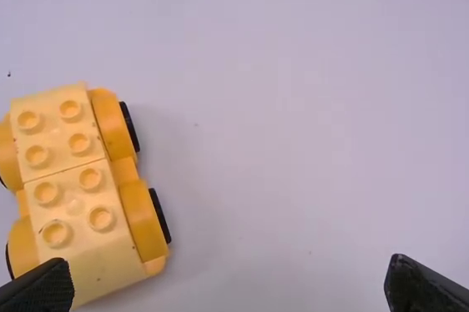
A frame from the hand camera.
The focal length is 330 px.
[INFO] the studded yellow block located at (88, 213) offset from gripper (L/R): 5.1 centimeters to the left
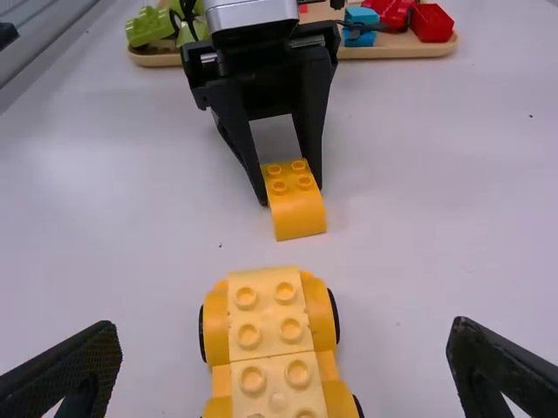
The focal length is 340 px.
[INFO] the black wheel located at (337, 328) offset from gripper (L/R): 2.5 centimeters to the right
